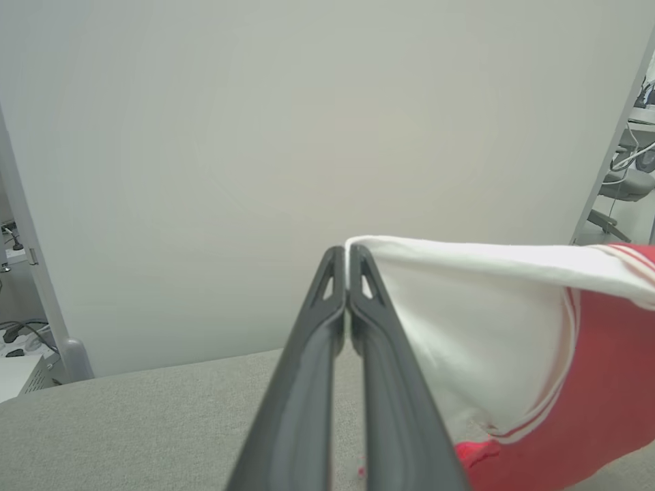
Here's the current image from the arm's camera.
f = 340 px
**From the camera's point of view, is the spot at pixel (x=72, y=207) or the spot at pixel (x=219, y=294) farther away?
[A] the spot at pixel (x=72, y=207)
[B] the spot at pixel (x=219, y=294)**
[B]

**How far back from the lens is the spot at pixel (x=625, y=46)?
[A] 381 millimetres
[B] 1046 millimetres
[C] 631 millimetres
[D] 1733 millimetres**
[C]

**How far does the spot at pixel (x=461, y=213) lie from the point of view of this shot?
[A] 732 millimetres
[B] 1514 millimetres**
[A]

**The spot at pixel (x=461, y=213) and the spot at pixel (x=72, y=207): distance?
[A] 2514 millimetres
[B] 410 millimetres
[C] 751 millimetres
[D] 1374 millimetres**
[C]

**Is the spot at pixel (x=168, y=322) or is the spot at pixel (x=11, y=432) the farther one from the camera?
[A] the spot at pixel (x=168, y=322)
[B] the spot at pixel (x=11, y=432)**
[A]

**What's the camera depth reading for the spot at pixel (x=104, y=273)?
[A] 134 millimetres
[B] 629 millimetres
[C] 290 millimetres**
[B]

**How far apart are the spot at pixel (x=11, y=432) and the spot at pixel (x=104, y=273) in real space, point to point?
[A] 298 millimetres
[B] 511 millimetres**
[A]

